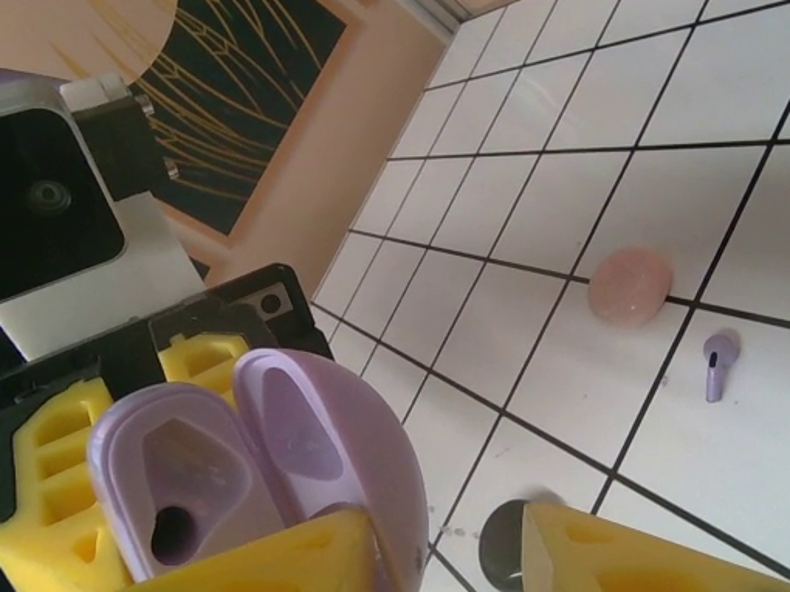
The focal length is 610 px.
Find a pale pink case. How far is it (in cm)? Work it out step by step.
Pixel: (631, 284)
Edges: (616, 326), (642, 247)
Size in pixels = √((642 - 616)² + (326 - 247)²) = 83 px
Actual size ≈ 4.8 cm
Distance from the camera = focal length × actual size / size in pixels = 610 × 4.8 / 83 = 35.3 cm
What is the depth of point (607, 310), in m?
0.35
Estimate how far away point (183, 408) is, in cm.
8.9
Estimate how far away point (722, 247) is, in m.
0.33
